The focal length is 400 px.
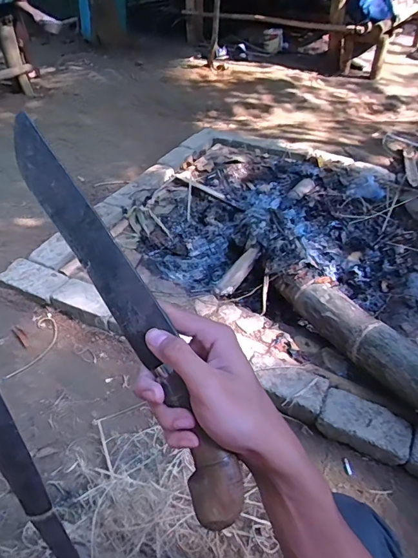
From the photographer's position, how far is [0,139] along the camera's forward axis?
234.9cm

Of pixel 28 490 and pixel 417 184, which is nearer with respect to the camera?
pixel 28 490

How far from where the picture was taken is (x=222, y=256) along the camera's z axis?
5.167ft

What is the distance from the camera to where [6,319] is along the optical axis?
4.030 ft

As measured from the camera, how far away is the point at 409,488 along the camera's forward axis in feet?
3.00

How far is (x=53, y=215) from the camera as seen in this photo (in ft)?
1.08

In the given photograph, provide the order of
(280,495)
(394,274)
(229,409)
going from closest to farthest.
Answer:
(229,409)
(280,495)
(394,274)

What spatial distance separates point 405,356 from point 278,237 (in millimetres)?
583

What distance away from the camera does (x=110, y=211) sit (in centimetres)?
159.2

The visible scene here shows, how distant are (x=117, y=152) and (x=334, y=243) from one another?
1.28 metres

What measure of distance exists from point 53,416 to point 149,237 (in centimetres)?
73.0

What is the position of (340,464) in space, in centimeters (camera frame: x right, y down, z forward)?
(30.9, 43.4, 94.4)

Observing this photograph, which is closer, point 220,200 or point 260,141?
point 220,200

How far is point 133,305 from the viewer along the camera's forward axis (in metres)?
0.31

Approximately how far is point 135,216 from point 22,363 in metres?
0.71

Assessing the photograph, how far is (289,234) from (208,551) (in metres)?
0.97

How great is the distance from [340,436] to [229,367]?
808 millimetres

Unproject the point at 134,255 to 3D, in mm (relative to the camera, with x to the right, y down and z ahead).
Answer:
(-265, -84, 1437)

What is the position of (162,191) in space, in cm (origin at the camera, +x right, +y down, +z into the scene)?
(-19.9, -37.8, 174.4)

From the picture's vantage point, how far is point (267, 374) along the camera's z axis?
1042mm

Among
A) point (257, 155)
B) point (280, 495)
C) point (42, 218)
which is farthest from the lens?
point (257, 155)

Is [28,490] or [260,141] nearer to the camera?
[28,490]

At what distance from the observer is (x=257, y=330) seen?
1.19 metres
